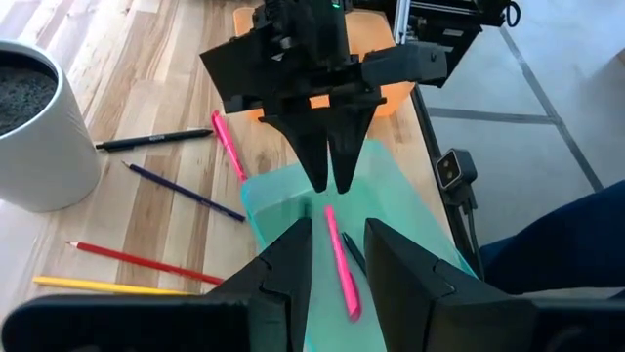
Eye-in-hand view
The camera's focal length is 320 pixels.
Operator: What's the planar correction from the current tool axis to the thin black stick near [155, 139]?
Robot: 224 millimetres left and 39 millimetres down
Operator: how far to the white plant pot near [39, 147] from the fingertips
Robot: 304 millimetres
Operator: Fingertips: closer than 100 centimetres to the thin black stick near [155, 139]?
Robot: yep
